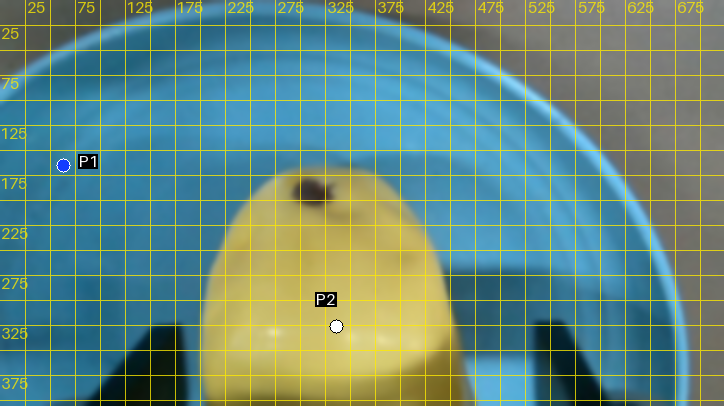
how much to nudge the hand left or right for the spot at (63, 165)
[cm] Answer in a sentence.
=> Measured left/right from the fingertips, the spot at (63, 165) sits 7.4 centimeters to the left.
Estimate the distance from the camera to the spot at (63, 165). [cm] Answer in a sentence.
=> The camera is separated from the spot at (63, 165) by 15.5 centimeters.
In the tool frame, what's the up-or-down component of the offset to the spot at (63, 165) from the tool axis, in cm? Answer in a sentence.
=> Aligning the fingers with the spot at (63, 165), as seen in the wrist camera, takes a vertical move of 4.9 centimeters up.
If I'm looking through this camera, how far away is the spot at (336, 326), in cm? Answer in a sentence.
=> The z-distance from the camera to the spot at (336, 326) is 10.3 centimeters.
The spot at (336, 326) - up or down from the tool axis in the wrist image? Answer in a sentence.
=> For the fingers to point right at the spot at (336, 326), the wrist-cam view says move up.
